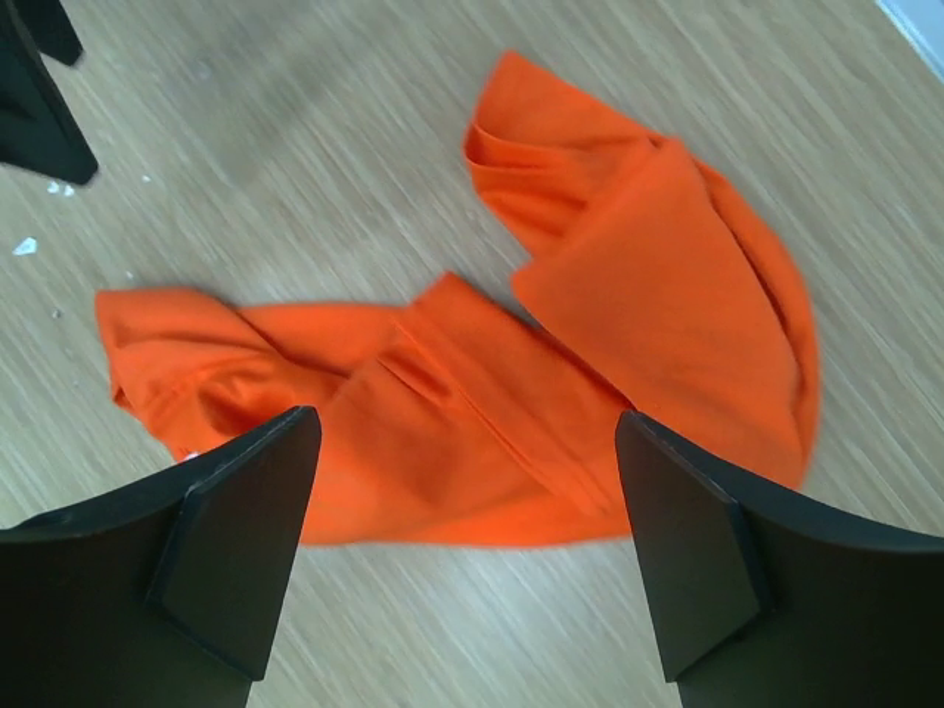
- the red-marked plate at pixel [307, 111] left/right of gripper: not in this picture
